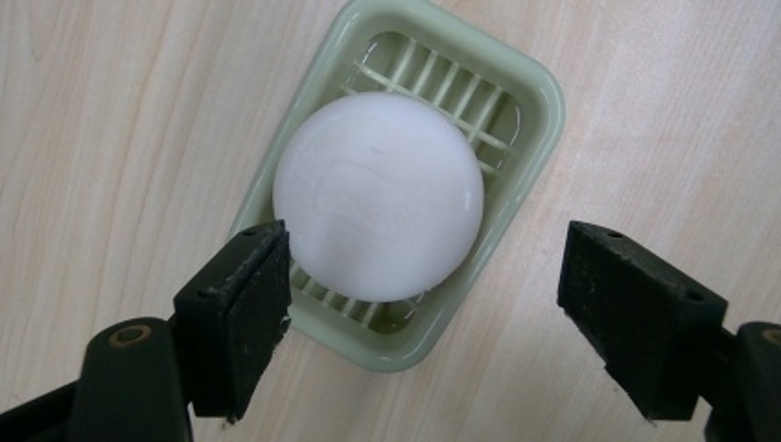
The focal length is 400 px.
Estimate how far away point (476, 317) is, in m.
0.173
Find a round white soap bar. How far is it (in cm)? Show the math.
Location: (378, 181)
Opposite edges: (332, 103), (426, 290)
Span in the image = √((426 - 332)² + (290 - 103)²) = 209 px
Real span ≈ 6.3 cm
Distance from the camera = focal length · real span / span in the image = 400 · 6.3 / 209 = 12.1 cm
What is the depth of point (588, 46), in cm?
15.5
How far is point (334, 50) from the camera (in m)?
0.137
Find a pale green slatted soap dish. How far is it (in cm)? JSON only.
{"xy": [400, 48], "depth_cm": 15.5}
